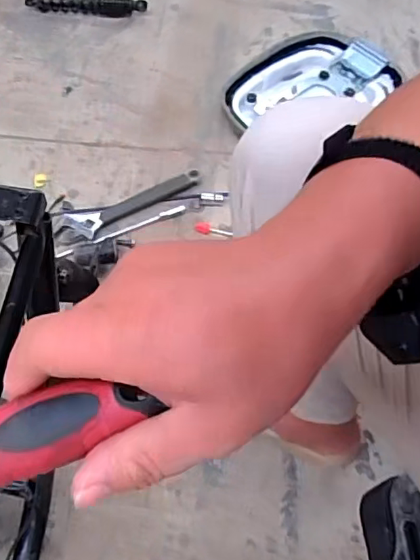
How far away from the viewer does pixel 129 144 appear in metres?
0.992

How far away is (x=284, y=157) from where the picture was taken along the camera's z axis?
15.30 inches

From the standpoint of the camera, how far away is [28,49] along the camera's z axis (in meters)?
1.063

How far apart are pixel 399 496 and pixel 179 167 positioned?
1.993 feet

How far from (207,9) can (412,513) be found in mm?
1059

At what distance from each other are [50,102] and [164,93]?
0.241m

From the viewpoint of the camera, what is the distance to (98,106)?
102.0 centimetres

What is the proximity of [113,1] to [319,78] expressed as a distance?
50.0 cm

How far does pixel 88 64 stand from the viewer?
1067 millimetres

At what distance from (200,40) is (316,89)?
284 mm

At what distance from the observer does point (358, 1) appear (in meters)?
1.254

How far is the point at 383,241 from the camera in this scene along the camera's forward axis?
9.40 inches

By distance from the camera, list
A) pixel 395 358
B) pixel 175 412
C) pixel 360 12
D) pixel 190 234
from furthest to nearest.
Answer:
pixel 360 12, pixel 190 234, pixel 395 358, pixel 175 412

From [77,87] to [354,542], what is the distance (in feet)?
2.975

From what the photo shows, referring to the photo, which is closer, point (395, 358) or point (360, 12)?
point (395, 358)

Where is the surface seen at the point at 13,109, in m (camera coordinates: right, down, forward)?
(-0.409, -0.357, 0.996)

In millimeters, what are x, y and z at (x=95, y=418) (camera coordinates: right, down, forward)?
(-49, 55, 217)

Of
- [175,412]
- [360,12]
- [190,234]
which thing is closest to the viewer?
[175,412]

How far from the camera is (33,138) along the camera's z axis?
0.972 m

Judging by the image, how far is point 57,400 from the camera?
21.6cm

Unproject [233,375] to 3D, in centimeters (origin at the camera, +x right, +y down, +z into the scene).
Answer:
(0.6, 3.3, 19.9)
